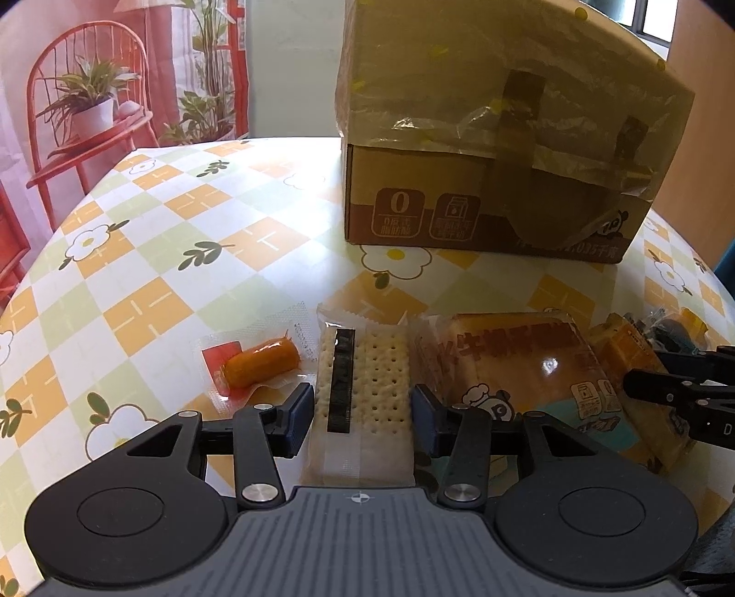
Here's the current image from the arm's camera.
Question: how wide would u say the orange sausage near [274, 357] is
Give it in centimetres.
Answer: 1.9 cm

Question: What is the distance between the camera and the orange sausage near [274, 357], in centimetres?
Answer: 17.6 cm

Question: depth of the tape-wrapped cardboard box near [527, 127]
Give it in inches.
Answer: 7.3 in

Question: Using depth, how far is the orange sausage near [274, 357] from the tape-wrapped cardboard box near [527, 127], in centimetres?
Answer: 21.6 cm

